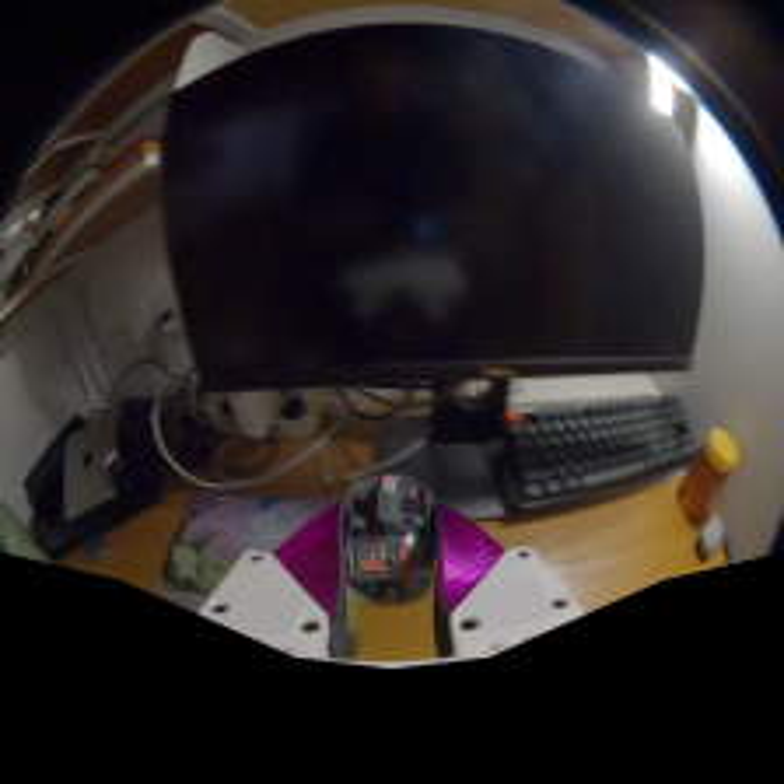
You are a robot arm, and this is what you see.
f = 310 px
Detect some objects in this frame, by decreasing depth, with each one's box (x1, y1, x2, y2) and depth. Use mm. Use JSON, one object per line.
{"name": "small white object", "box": [228, 392, 284, 438], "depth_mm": 410}
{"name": "black keyboard", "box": [508, 396, 693, 508], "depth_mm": 321}

